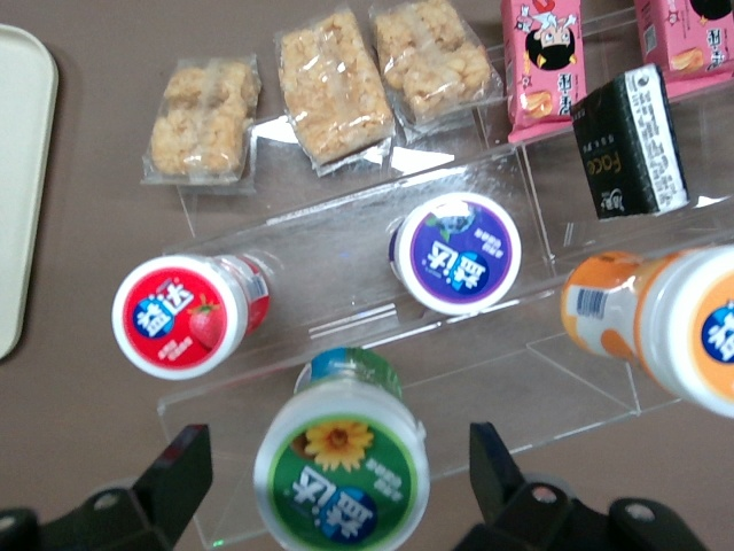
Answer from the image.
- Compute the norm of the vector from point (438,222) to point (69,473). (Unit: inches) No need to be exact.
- Roughly 15 inches.
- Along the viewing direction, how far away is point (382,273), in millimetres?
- Roughly 362 millimetres.
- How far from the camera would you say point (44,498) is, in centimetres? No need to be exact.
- Roughly 36 centimetres.
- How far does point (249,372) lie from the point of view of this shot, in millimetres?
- Roughly 362 millimetres.
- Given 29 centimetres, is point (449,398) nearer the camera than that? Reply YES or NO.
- NO.
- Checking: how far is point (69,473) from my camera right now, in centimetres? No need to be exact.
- Roughly 36 centimetres.
